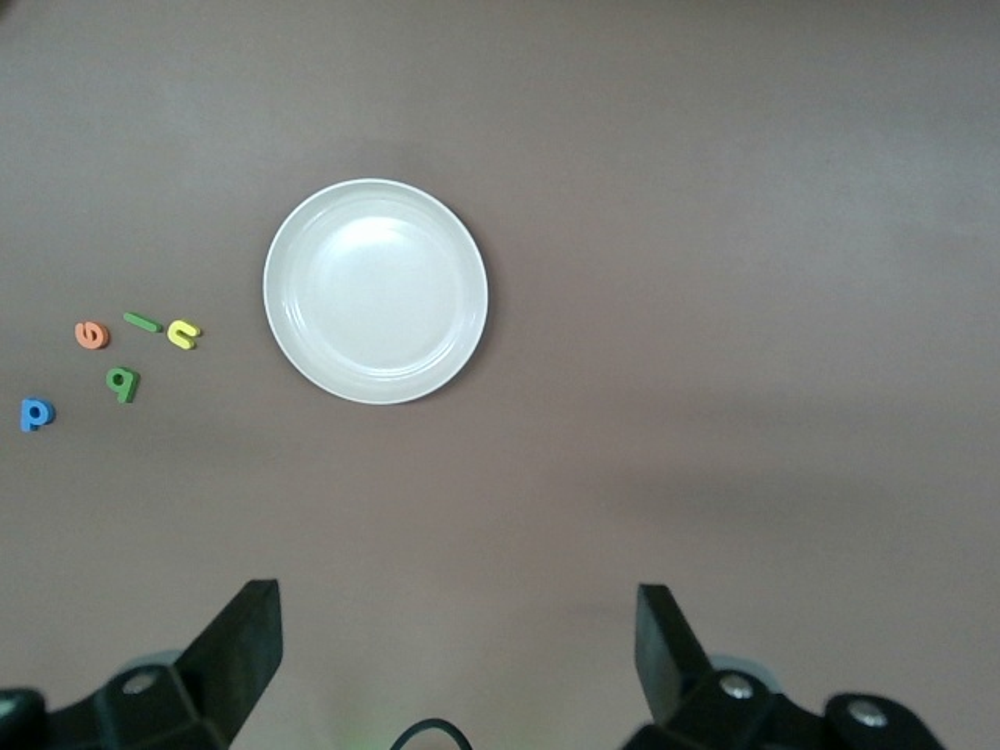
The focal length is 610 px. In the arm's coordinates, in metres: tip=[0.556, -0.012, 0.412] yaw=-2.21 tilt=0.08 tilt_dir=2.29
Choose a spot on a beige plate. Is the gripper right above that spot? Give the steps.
Beige plate: pixel (375, 291)
Where the gripper would land: (495, 356)
Offset right in the picture ~ -0.109 m
Offset up in the picture ~ 0.062 m
Picture right, in the arm's axes = (cos(yaw), sin(yaw)) = (cos(-2.21), sin(-2.21)) = (-0.597, -0.803)
Picture up, in the arm's axes = (-sin(yaw), cos(yaw)) = (0.803, -0.597)
Move = offset right * picture right + offset up * picture up = -0.109 * (-0.597, -0.803) + 0.062 * (0.803, -0.597) = (0.115, 0.051) m
New position = tip + move = (0.556, -0.012) + (0.115, 0.051) = (0.671, 0.039) m
Distance to move = sqrt(0.115**2 + 0.051**2) = 0.126 m
Lined up (within 0.02 m)? 0.126 >= 0.02, so no
